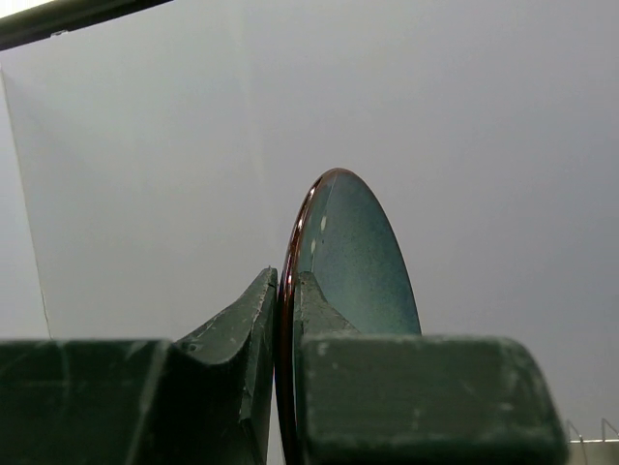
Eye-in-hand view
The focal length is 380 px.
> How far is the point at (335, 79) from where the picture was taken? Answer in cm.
~50.5 centimetres
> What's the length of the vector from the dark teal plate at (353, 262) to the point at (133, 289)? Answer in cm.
~46.0 centimetres
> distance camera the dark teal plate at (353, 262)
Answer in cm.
~20.9 centimetres
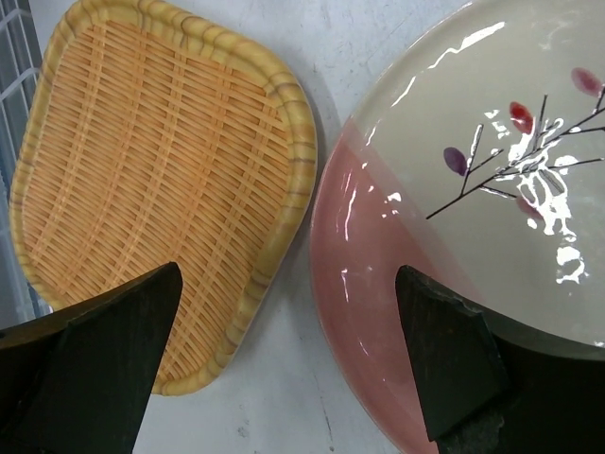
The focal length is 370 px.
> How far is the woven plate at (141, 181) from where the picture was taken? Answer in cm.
~22.4 centimetres
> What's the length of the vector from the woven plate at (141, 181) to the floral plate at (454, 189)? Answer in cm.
~17.6 centimetres
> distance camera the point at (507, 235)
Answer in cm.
~14.4 centimetres
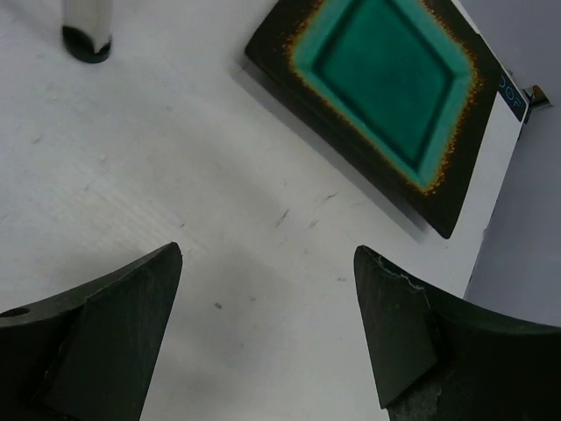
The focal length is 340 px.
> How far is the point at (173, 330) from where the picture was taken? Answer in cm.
~18.7 centimetres
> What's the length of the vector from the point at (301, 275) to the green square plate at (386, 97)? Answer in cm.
~16.0 centimetres
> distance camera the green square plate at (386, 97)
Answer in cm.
~27.7 centimetres
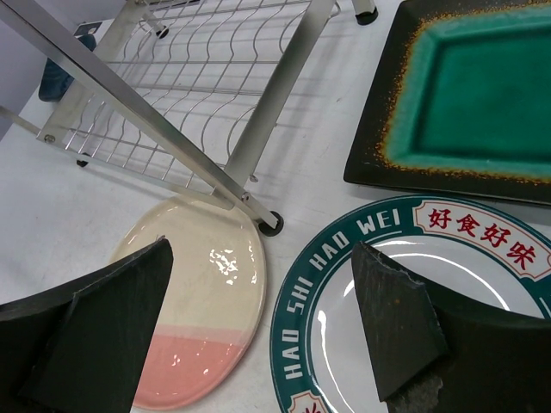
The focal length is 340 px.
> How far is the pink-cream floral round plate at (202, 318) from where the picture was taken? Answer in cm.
~30.9 centimetres
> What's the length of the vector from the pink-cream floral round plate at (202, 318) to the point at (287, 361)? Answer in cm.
~10.0 centimetres
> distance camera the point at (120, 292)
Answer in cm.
~10.1 centimetres
